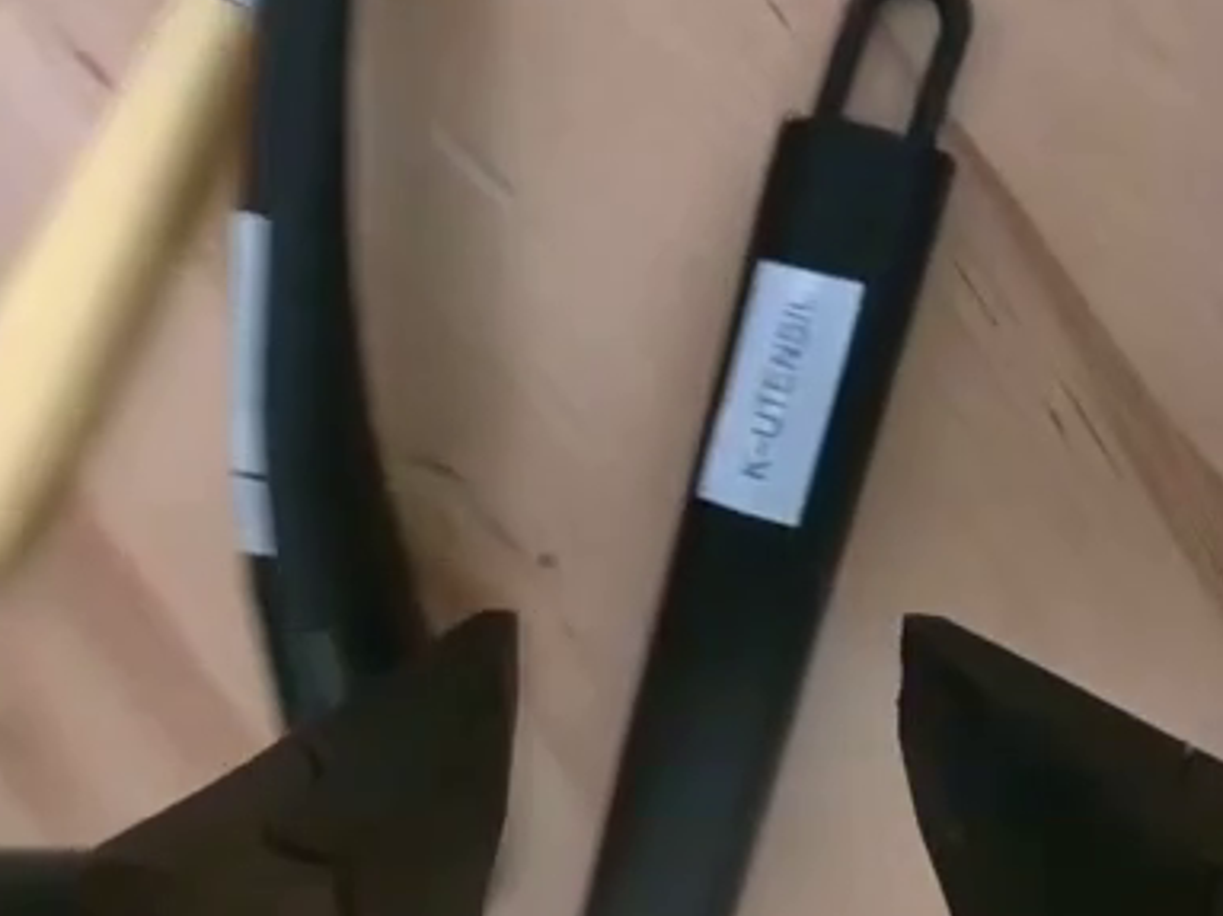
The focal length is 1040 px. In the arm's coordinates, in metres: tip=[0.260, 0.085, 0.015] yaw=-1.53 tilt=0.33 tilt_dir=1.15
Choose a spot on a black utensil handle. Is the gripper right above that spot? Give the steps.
Black utensil handle: pixel (780, 505)
Going straight down, the gripper lands at: (743, 621)
Gap right in the image ≈ 0.004 m
Gap up in the image ≈ 0.014 m
Image right, in the arm's axes = (cos(yaw), sin(yaw)) = (cos(-1.53), sin(-1.53)) = (0.041, -0.999)
Image up, in the arm's axes = (-sin(yaw), cos(yaw)) = (0.999, 0.041)
Move = gap right × image right + gap up × image up = 0.004 × (0.041, -0.999) + 0.014 × (0.999, 0.041) = (0.014, -0.003) m
Target = tip + move = (0.260, 0.085) + (0.014, -0.003) = (0.274, 0.082) m
Distance to move = √(0.014² + (-0.003)²) = 0.014 m
Lined up (within 0.02 m)? 0.014 < 0.02, so yes
